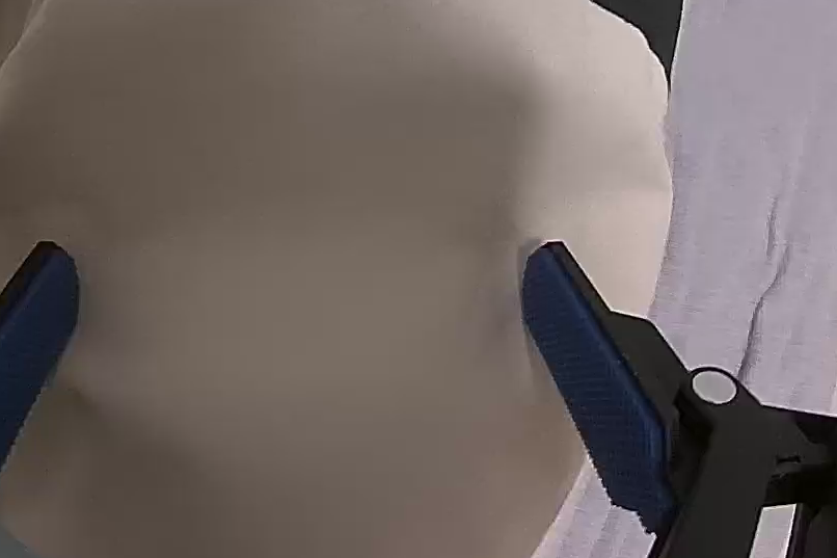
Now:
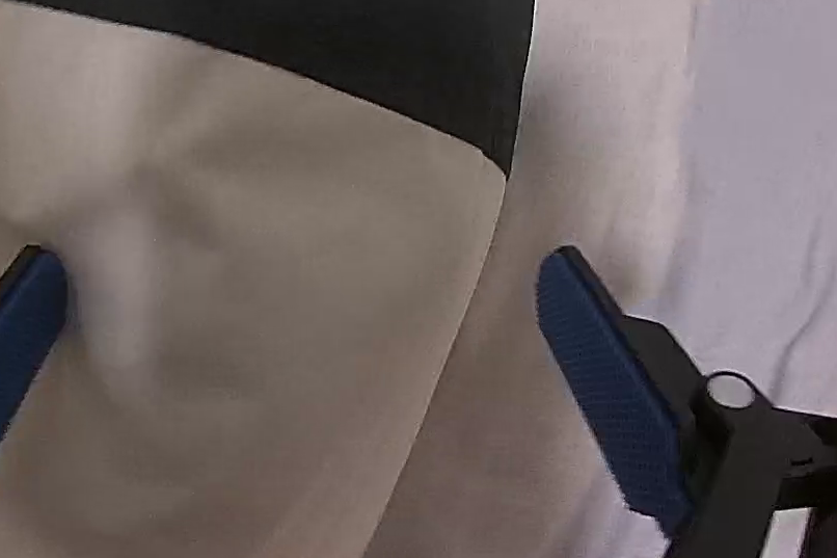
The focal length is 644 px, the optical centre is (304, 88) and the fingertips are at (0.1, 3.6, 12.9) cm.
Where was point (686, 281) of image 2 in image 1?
[671, 239]
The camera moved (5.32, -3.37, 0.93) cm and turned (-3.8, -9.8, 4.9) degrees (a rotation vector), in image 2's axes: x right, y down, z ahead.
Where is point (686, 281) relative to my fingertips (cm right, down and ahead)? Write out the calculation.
In image 1: (671, 239)
Lens distortion: noticeable, but triangulation still works here
With the camera's turn undone = (671, 239) rotated by (3.8, 9.8, -4.9) degrees = (840, 170)
Parallax in x = 840 − 686 = 154 px
Pixels from centre = 840 − 304 = 536 px
Depth = (focal length × move right − pixels from centre × move ahead) ÷ parallax = (644 × 5.32 − 536 × 0.93) ÷ 154 = (3426.08 − 498.48) ÷ 154 = 2927.6 ÷ 154 = 19.0 cm
Right of the camera ≈ 13.4 cm
Down from the camera ≈ 6.8 cm
From the fingertips = (right, down, depth) − fingertips = (13.4, 6.8, 19.0) − (0.1, 3.6, 12.9) = (13.3, 3.2, 6.1) cm
Between the fingers? no
